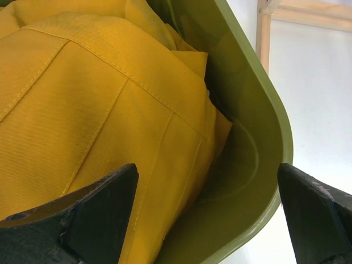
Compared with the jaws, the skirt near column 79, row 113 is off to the left.
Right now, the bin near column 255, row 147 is 8 centimetres from the gripper tips.
